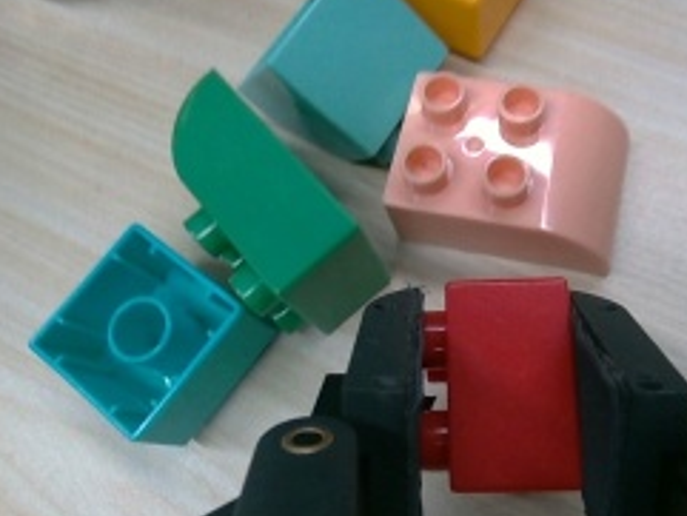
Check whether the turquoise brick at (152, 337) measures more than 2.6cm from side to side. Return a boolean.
True
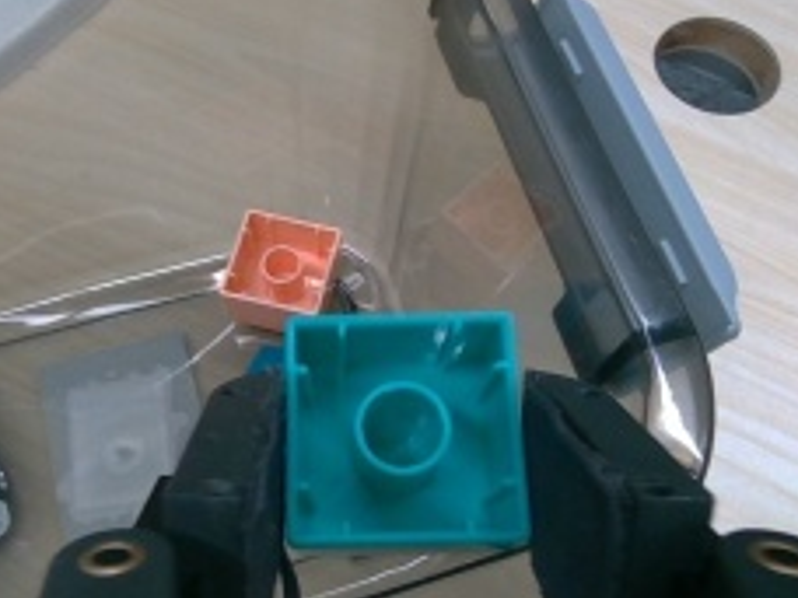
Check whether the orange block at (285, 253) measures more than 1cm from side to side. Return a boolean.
True
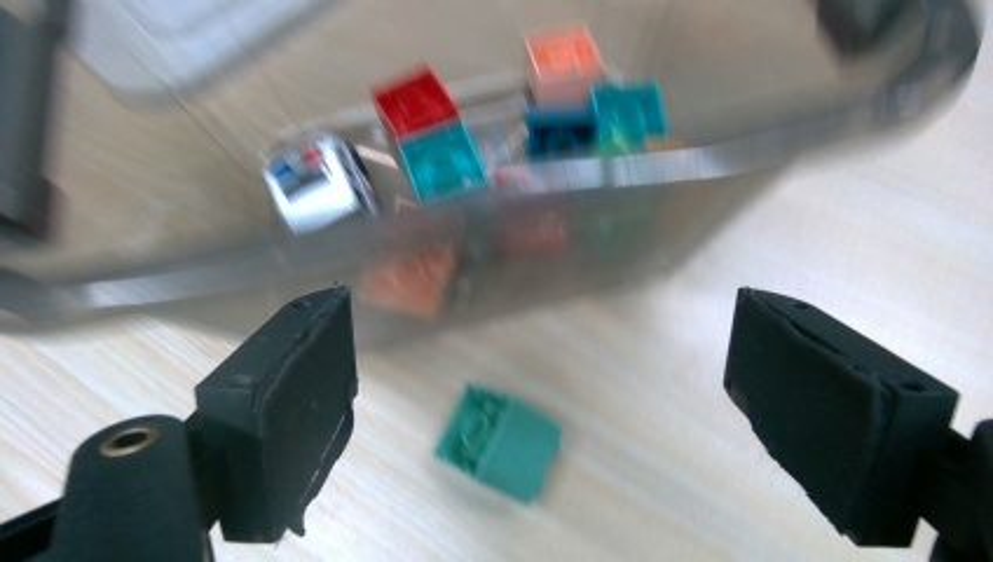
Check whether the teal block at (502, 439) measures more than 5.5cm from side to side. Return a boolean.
False
